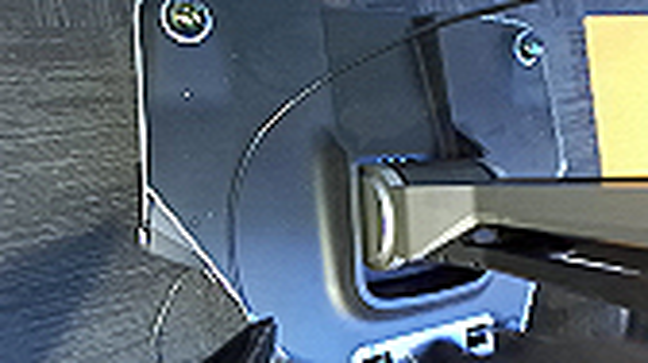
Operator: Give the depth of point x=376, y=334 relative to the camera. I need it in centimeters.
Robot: 46.1
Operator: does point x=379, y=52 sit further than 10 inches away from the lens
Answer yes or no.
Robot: yes
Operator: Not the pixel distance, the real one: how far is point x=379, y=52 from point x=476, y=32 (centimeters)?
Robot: 17.9
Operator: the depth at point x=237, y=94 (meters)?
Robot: 0.430
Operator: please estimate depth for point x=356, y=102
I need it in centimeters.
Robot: 52.3
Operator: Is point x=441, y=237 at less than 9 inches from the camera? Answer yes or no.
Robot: no
